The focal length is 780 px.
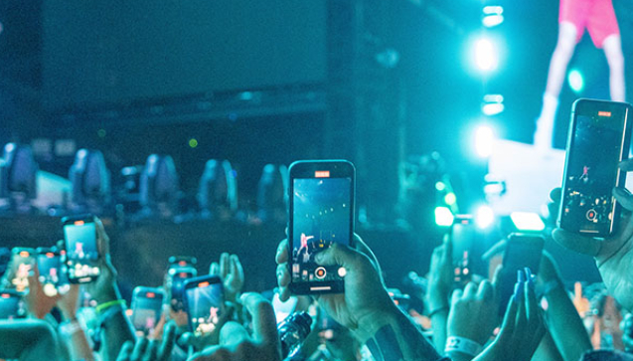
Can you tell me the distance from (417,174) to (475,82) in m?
1.46

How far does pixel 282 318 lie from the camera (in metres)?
2.05

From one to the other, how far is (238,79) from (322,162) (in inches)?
440

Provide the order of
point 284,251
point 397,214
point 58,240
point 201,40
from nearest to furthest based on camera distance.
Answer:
point 284,251
point 58,240
point 397,214
point 201,40

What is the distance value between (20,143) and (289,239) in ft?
47.8

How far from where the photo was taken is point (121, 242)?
31.4ft

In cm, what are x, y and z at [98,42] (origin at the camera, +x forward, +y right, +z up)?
(1415, -399, 253)

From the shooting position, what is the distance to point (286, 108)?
12678mm

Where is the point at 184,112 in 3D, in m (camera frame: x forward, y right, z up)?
(13.60, -2.32, 1.18)

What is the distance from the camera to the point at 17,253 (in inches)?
166

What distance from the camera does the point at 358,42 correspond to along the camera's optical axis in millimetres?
10986

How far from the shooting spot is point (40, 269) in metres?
3.86

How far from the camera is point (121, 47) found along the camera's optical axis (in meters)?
13.9

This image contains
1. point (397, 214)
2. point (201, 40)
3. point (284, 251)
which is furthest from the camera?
point (201, 40)

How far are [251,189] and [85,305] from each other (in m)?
9.83

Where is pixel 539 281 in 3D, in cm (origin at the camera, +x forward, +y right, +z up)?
(252, 71, -33)

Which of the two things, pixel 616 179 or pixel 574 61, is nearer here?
pixel 616 179

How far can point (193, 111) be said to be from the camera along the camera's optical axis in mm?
13525

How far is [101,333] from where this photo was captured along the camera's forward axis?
8.24 feet

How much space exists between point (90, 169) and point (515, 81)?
6.01m

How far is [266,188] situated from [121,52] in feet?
16.5

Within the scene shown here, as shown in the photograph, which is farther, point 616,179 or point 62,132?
point 62,132
